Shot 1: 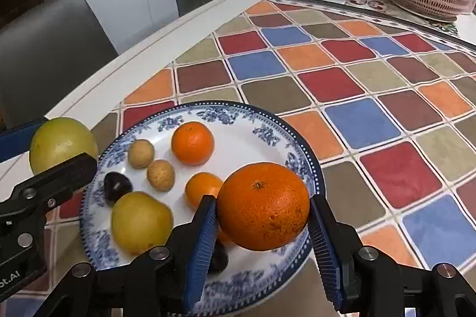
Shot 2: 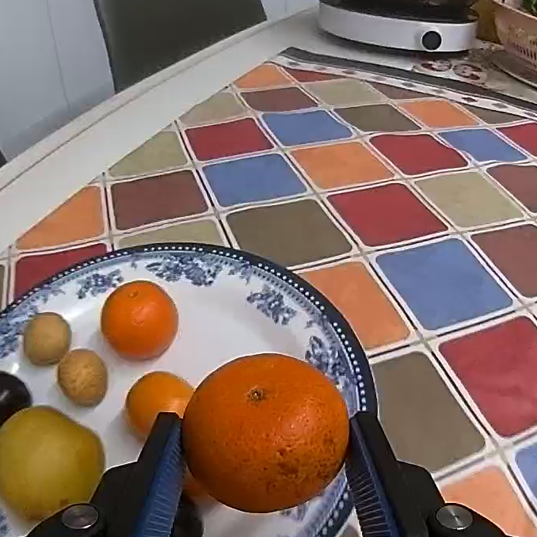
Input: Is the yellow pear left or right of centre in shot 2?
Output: left
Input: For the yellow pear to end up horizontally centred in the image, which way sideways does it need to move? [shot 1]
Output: right
